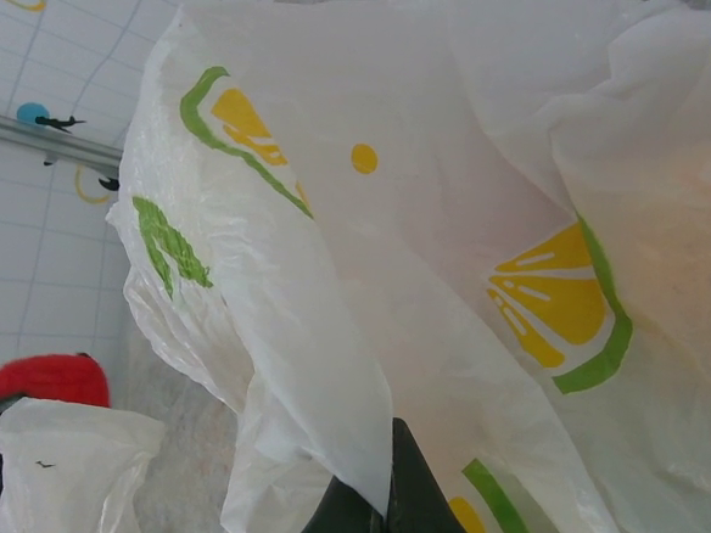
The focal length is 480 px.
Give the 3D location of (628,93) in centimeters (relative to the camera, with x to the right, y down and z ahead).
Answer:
(10.9, -6.9, 18.4)

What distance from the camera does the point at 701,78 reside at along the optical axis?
0.17 meters

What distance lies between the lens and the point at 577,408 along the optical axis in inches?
7.29

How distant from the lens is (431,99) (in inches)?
8.09

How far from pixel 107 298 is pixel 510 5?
829mm

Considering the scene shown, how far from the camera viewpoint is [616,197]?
18.5cm

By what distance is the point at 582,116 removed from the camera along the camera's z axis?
19.4 centimetres

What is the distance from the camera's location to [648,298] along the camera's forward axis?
0.17m

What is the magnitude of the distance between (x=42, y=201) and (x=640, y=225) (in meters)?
0.91

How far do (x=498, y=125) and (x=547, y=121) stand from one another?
0.070 ft

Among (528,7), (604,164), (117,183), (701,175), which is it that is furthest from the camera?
(117,183)

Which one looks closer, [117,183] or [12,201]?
[12,201]

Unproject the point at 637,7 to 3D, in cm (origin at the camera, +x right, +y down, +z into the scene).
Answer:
(12.1, -11.1, 19.9)

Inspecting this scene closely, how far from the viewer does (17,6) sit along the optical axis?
1.858 ft

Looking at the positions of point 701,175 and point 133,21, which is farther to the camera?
point 133,21

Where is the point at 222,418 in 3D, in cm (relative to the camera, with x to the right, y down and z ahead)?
(-12.9, 14.7, 46.2)

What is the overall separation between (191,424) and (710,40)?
52.7cm

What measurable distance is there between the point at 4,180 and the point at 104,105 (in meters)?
0.21

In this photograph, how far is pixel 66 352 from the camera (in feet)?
2.59

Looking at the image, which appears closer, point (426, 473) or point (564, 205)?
point (426, 473)

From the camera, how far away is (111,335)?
2.758ft

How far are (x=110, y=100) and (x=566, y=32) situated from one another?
72.0 cm

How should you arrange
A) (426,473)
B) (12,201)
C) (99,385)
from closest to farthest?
(426,473), (99,385), (12,201)
